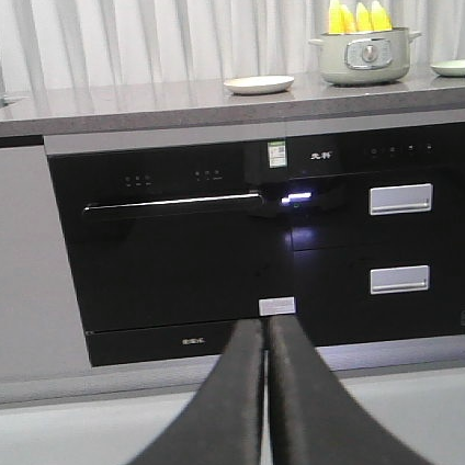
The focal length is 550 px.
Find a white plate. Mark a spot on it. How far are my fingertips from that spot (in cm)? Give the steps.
Where the fingertips would meet: at (264, 356), depth ~ 12.0 cm
White plate: at (262, 84), depth ~ 141.9 cm
Ahead = object depth - fingertip depth = 141.9 - 12.0 = 129.9 cm
Right of the fingertips ~ -0.3 cm
Down from the fingertips ~ -37.8 cm
Straight-line distance = sqrt(ahead**2 + right**2 + down**2) = sqrt(129.9**2 + (-0.3)**2 + (-37.8)**2) = 135.3 cm
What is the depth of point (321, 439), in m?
0.07
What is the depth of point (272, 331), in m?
0.11
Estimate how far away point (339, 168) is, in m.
1.39
